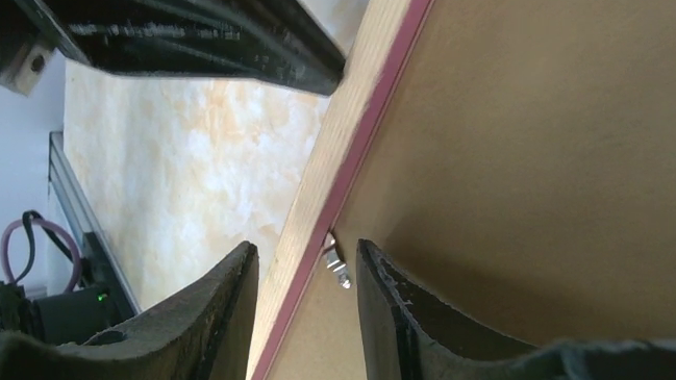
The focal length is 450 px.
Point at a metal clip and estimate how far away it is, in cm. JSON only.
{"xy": [335, 262], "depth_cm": 17.0}
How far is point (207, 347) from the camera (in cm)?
7.8
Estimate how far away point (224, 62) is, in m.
0.15
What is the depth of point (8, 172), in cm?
60.4
